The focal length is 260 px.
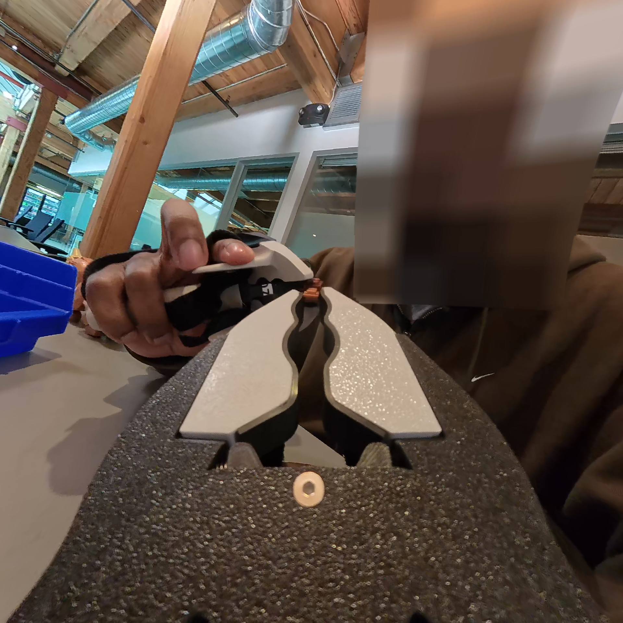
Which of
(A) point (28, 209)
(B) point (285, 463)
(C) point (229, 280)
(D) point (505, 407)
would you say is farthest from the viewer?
(A) point (28, 209)

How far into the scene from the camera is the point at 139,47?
334.1 cm

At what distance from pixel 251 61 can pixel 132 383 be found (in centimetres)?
403.5

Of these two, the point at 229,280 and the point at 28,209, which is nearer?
the point at 229,280

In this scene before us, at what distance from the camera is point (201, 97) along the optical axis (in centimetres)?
374.0

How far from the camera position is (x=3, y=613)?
0.325 feet

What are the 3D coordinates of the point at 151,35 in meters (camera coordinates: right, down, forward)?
(-1.904, -3.278, 3.109)

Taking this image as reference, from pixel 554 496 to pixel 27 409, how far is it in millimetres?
464

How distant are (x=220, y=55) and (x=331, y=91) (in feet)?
3.15

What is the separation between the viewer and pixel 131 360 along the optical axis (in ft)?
1.18

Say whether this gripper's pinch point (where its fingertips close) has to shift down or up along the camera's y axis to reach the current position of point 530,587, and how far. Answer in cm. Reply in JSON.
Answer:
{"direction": "down", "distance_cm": 5.0}

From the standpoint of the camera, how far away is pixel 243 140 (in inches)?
124.35

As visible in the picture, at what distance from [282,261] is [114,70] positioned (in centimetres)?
591.5

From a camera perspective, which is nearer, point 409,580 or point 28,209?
point 409,580

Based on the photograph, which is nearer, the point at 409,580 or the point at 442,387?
the point at 409,580

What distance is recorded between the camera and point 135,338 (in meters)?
0.19

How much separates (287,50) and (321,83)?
350 mm

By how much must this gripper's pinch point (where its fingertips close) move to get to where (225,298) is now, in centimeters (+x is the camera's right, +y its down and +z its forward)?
(-6.5, 0.0, 5.5)

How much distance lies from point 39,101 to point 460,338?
6554mm

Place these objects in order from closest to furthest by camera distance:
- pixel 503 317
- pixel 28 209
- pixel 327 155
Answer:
pixel 503 317, pixel 327 155, pixel 28 209

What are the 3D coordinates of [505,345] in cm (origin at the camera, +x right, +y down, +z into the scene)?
(22.3, 3.9, 30.0)

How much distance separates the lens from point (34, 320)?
0.833 feet

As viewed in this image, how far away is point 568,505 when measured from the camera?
23.8 cm

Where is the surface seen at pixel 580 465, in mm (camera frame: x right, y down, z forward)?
(252, 144, 244)

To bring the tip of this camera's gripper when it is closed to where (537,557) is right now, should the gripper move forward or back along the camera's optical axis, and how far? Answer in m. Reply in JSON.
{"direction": "back", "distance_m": 0.100}

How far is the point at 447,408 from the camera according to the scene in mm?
69

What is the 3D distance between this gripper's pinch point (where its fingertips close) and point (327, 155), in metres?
2.69
